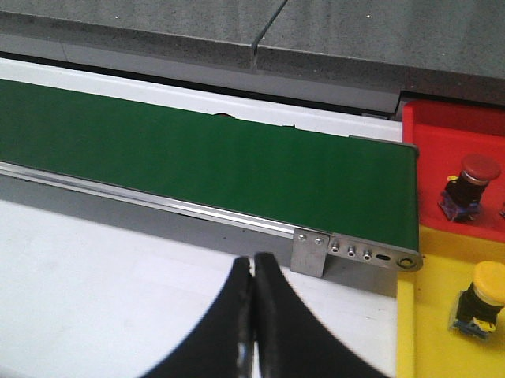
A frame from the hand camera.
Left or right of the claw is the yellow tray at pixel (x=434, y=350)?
Right

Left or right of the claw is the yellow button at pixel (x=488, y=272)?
Right

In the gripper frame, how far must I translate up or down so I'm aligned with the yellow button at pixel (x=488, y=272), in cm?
Down: 10.8 cm

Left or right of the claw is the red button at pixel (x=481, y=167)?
Right

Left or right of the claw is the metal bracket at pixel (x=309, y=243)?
Right

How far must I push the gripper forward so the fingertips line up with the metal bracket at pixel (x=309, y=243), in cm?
22.2 cm

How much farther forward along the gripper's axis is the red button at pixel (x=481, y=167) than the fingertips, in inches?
11.2 in

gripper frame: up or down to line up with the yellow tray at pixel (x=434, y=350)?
Down

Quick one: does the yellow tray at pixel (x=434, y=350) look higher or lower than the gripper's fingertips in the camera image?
Lower

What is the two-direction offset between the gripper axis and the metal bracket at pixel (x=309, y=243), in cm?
Right: 5.1 cm and down: 11.3 cm

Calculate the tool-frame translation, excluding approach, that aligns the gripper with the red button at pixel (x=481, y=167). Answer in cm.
Right: 23.3 cm and down: 5.8 cm

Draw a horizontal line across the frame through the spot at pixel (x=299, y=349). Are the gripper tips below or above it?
Above

